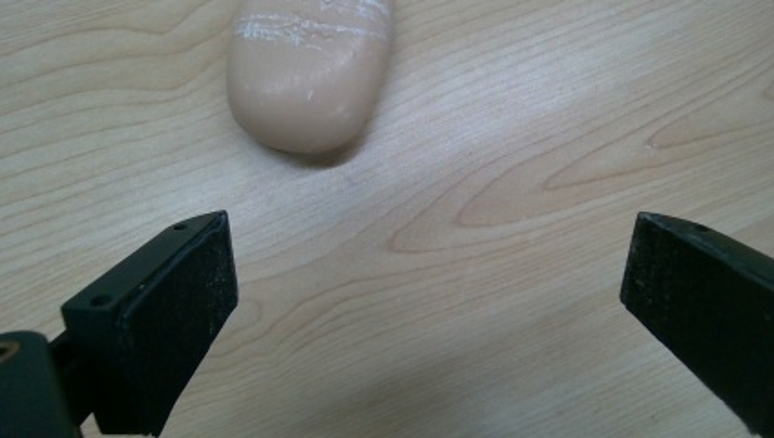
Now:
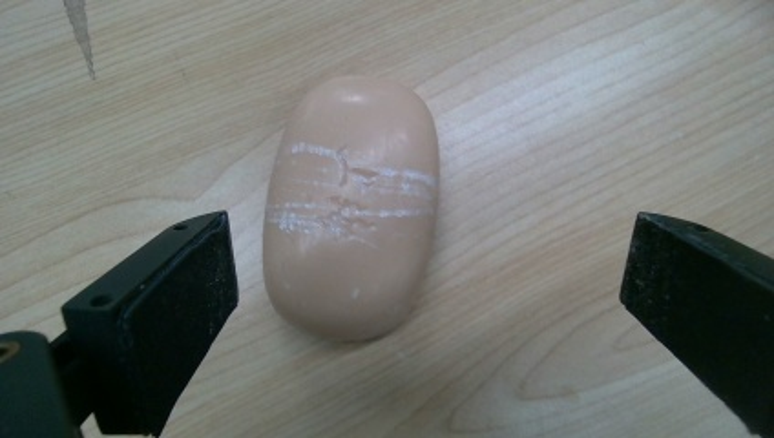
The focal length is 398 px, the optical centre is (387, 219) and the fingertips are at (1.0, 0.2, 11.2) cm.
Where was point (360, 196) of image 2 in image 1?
[319, 12]
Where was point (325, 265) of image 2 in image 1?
[284, 68]
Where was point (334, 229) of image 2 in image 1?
[294, 37]
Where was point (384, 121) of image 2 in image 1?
out of view
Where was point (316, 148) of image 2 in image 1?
out of view
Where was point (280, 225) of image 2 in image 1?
[244, 34]
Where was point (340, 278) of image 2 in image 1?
[296, 80]
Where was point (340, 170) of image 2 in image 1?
out of view
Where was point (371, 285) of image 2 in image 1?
[324, 88]
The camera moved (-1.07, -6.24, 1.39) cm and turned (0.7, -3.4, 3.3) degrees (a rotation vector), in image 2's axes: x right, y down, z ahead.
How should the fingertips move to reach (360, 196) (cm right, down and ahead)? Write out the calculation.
Match in image 1: (319, 12)
Lens distortion: small
With the camera's turn undone = (319, 12) rotated by (-0.7, 3.4, -3.3) degrees = (332, 23)
Shift in y = 23 − 196 = -173 px
Pixels from centre = 23 − 219 = -196 px
Depth = (focal length × move down − pixels from centre × move ahead) ÷ shift = (398 × (-6.24) − (-196) × 1.39) ÷ (-173) = (-2483.52 − (-272.44)) ÷ (-173) = -2211.08 ÷ (-173) = 12.8 cm
Right of the camera = (x − centre x) × depth ÷ focal length = (360 − 387) × 12.8 ÷ 398 = -0.9 cm
Down from the camera = (y − centre y) × depth ÷ focal length = (196 − 219) × 12.8 ÷ 398 = -0.7 cm
Offset = (right, down, depth) − fingertips = (-0.9, -0.7, 12.8) − (1.0, 0.2, 11.2) = (-1.9, -0.9, 1.6) cm
Between the fingers? no
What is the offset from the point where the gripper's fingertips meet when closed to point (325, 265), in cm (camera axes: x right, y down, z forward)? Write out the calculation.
Match in image 1: (284, 68)
Lens distortion: small
With the camera's turn undone = (284, 68) rotated by (-0.7, 3.4, -3.3) degrees = (301, 81)
Shift in y = 81 − 265 = -184 px
Pixels from centre = 81 − 219 = -138 px
Depth = (focal length × move down − pixels from centre × move ahead) ÷ shift = (398 × (-6.24) − (-138) × 1.39) ÷ (-184) = (-2483.52 − (-191.82)) ÷ (-184) = -2291.7 ÷ (-184) = 12.5 cm
Right of the camera = (x − centre x) × depth ÷ focal length = (325 − 387) × 12.5 ÷ 398 = -1.9 cm
Down from the camera = (y − centre y) × depth ÷ focal length = (265 − 219) × 12.5 ÷ 398 = 1.4 cm
Offset = (right, down, depth) − fingertips = (-1.9, 1.4, 12.5) − (1.0, 0.2, 11.2) = (-2.9, 1.2, 1.3) cm
Between the fingers? maybe
